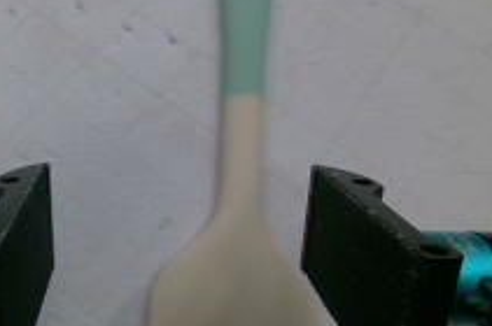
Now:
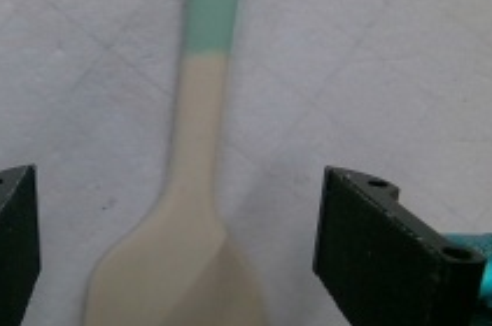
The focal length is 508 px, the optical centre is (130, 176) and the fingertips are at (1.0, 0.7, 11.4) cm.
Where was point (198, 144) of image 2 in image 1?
[242, 170]
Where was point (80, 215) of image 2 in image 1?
[139, 233]
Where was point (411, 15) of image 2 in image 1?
[403, 77]
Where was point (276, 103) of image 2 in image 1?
[304, 141]
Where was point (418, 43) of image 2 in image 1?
[412, 97]
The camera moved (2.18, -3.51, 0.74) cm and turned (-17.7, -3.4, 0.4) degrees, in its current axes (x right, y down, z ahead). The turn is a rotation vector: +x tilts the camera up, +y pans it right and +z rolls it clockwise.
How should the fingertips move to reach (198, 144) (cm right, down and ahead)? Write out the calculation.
In image 1: (242, 170)
Lens distortion: small
With the camera's turn undone = (242, 170) rotated by (17.7, 3.4, -0.4) degrees = (281, 5)
Parallax in y = 5 - 144 = -139 px
Pixels from centre = 5 - 176 = -171 px
Depth = (focal length * move down - pixels from centre * move ahead) / parallax = (508 * (-3.51) - (-171) * 0.74) / (-139) = (-1783.08 - (-126.54)) / (-139) = -1656.54 / (-139) = 11.9 cm
Right of the camera = (x - centre x) * depth / focal length = (198 - 130) * 11.9 / 508 = 1.6 cm
Down from the camera = (y - centre y) * depth / focal length = (144 - 176) * 11.9 / 508 = -0.7 cm
From the fingertips = (right, down, depth) - fingertips = (1.6, -0.7, 11.9) - (1.0, 0.7, 11.4) = (0.6, -1.4, 0.5) cm
Between the fingers? maybe
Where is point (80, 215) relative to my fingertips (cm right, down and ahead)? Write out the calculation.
In image 1: (139, 233)
Lens distortion: small
With the camera's turn undone = (139, 233) rotated by (17.7, 3.4, -0.4) degrees = (170, 74)
Parallax in y = 74 - 215 = -141 px
Pixels from centre = 74 - 176 = -102 px
Depth = (focal length * move down - pixels from centre * move ahead) / parallax = (508 * (-3.51) - (-102) * 0.74) / (-141) = (-1783.08 - (-75.48)) / (-141) = -1707.6 / (-141) = 12.1 cm
Right of the camera = (x - centre x) * depth / focal length = (80 - 130) * 12.1 / 508 = -1.2 cm
Down from the camera = (y - centre y) * depth / focal length = (215 - 176) * 12.1 / 508 = 0.9 cm
From the fingertips = (right, down, depth) - fingertips = (-1.2, 0.9, 12.1) - (1.0, 0.7, 11.4) = (-2.2, 0.2, 0.7) cm
Between the fingers? maybe
